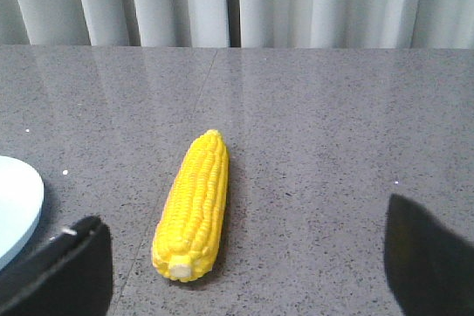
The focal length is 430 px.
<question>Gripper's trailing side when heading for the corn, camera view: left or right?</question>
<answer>right</answer>
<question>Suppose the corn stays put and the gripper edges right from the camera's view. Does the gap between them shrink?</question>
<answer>no</answer>
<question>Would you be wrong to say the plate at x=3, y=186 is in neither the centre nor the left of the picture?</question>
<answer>yes</answer>
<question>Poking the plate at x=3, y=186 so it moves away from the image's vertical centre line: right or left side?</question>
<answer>right</answer>
